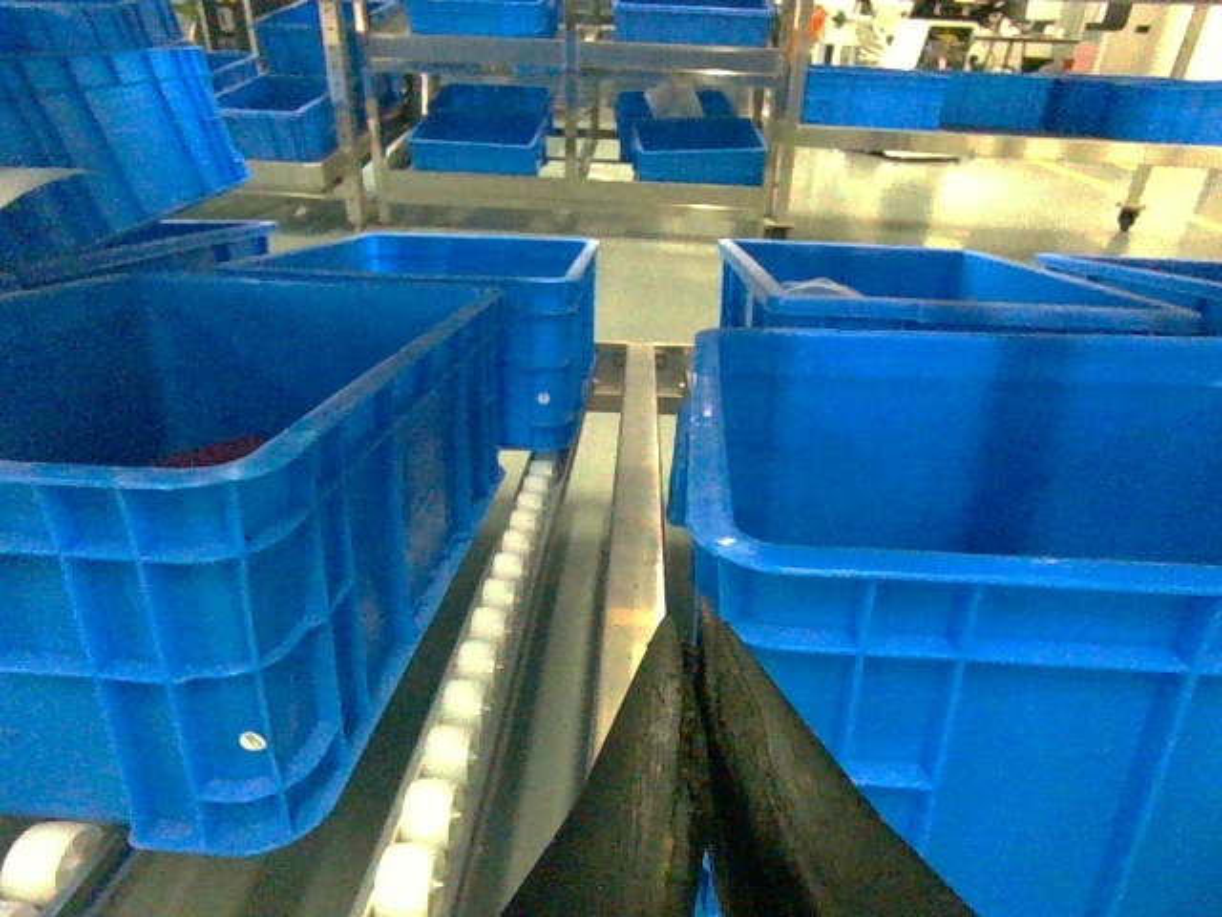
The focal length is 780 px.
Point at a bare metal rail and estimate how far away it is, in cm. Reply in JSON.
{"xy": [631, 554], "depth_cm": 54.3}
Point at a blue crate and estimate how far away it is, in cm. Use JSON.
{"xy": [231, 554], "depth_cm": 24.9}
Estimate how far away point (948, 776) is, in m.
0.24
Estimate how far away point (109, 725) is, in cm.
27.2
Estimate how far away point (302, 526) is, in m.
0.28
